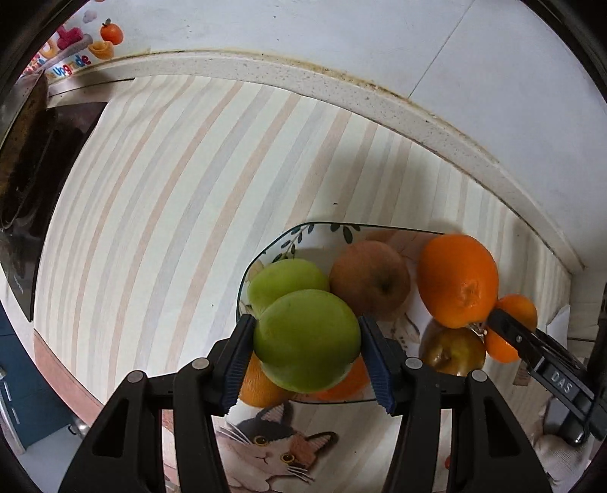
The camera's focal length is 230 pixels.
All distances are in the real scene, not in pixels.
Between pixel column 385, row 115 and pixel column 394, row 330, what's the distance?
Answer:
23.6 centimeters
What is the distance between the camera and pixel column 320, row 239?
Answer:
19.8 centimeters
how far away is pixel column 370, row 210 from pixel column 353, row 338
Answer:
16.1 centimeters
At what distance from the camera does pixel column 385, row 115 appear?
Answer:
22.3 centimeters
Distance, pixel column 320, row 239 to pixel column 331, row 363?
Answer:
12.5 centimeters
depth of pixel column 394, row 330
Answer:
20.7 centimeters
